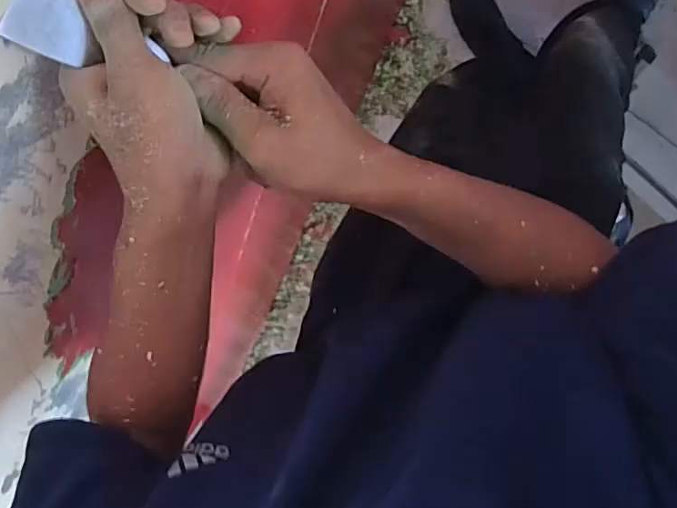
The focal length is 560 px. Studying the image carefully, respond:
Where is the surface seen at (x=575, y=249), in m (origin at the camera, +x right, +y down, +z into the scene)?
(0.159, -0.003, 0.351)

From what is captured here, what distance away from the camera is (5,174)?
0.27 m

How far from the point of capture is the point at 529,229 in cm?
34.2

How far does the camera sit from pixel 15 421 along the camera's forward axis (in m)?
0.43

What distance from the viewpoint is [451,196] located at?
0.32m

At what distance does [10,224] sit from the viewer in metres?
0.29

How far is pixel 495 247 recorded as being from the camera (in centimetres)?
34.3

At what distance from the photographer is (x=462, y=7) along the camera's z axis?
46.56 inches

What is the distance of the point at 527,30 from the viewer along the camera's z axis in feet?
3.82

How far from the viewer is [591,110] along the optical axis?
0.64m
